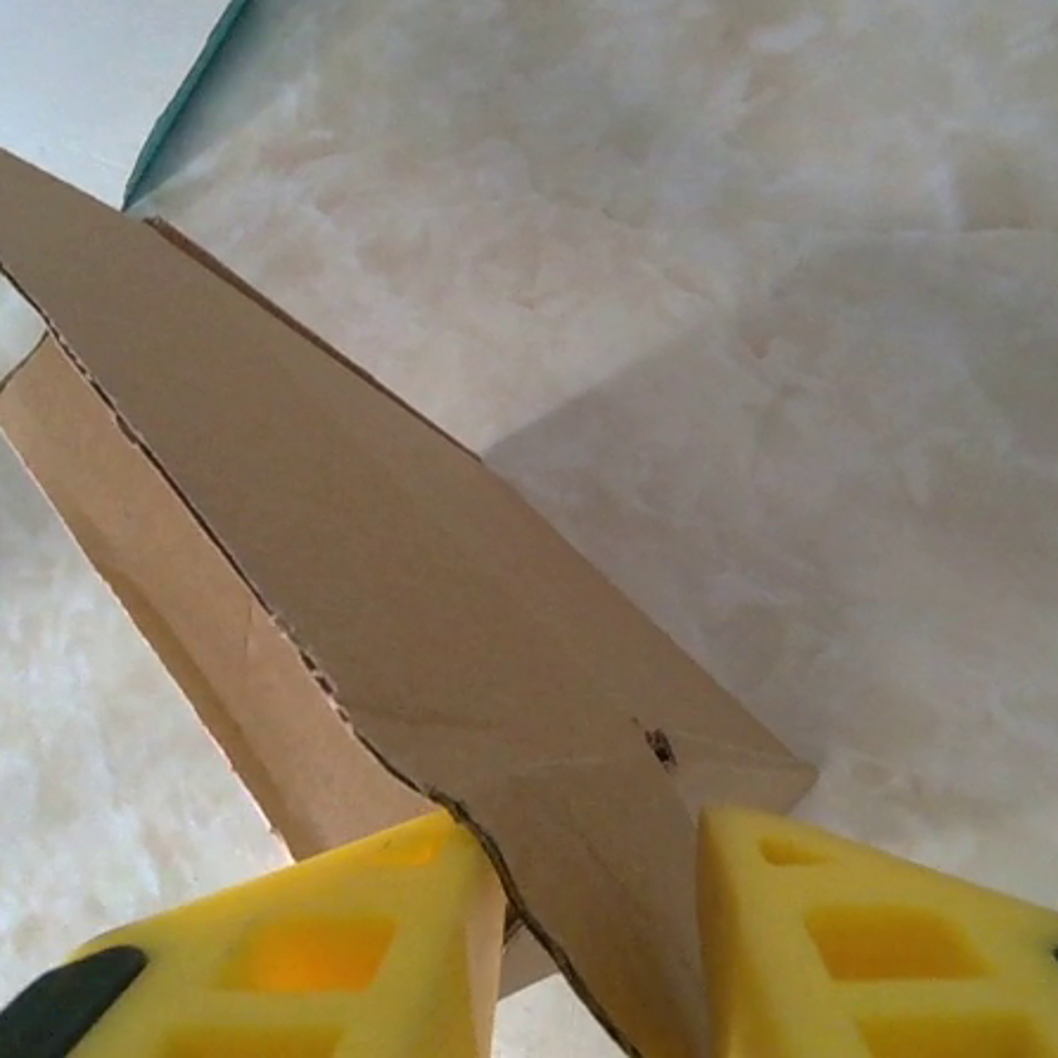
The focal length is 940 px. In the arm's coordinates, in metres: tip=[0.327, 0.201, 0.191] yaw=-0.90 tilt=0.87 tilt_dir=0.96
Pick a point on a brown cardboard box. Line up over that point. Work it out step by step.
Brown cardboard box: pixel (392, 644)
Spot straight below the gripper: (602, 851)
Gap right in the picture ≈ -0.019 m
Gap up in the picture ≈ 0.021 m
Picture right, in the arm's axes = (cos(yaw), sin(yaw)) = (cos(-0.90), sin(-0.90)) = (0.622, -0.783)
Picture up, in the arm's axes = (-sin(yaw), cos(yaw)) = (0.783, 0.622)
Move = gap right × picture right + gap up × picture up = -0.019 × (0.622, -0.783) + 0.021 × (0.783, 0.622) = (0.005, 0.028) m
New position = tip + move = (0.327, 0.201) + (0.005, 0.028) = (0.332, 0.229) m
Length of the move = √(0.005² + 0.028²) = 0.028 m
Already lined up (within 0.02 m)? 0.028 ≥ 0.02, so no
